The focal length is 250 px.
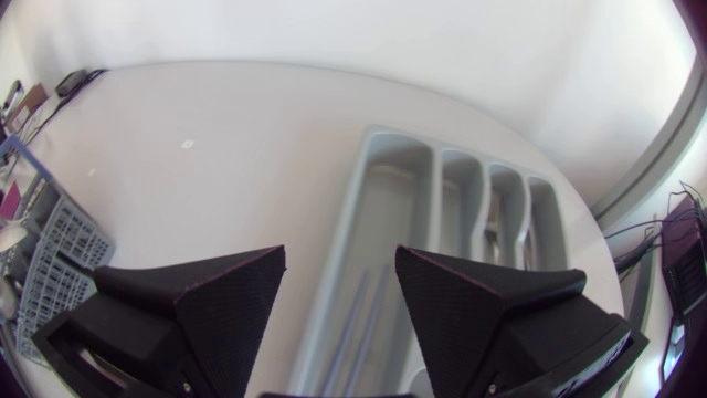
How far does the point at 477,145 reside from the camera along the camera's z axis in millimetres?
376

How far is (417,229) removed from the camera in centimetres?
25.3

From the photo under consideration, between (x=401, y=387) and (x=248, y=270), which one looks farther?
(x=401, y=387)

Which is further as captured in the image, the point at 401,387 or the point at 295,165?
the point at 295,165

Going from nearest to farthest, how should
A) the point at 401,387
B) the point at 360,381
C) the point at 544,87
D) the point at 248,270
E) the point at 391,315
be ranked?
the point at 248,270
the point at 401,387
the point at 360,381
the point at 391,315
the point at 544,87

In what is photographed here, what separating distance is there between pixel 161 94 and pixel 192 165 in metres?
0.277

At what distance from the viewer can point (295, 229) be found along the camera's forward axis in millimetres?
269

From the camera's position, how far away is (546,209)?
26.3 centimetres

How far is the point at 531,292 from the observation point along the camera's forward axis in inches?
1.64

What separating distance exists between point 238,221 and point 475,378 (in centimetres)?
27.2

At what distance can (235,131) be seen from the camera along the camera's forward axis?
35.6cm

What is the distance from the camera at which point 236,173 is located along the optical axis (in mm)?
309

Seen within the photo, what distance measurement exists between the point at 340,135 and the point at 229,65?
1.143 ft

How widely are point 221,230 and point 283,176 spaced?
0.103 metres

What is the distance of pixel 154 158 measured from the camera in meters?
0.314

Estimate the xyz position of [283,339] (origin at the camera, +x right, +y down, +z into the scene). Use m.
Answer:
(-0.056, 0.144, 0.199)

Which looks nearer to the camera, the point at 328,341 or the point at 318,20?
the point at 328,341

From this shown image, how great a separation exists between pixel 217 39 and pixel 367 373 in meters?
0.671

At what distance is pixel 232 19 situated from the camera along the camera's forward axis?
1.384ft

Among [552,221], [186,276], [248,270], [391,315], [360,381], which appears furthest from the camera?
[552,221]

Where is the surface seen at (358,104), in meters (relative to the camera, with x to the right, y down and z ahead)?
(0.025, -0.139, 0.410)

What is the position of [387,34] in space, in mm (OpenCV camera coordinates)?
(82, -285, 406)

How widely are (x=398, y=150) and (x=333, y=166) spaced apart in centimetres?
8.6
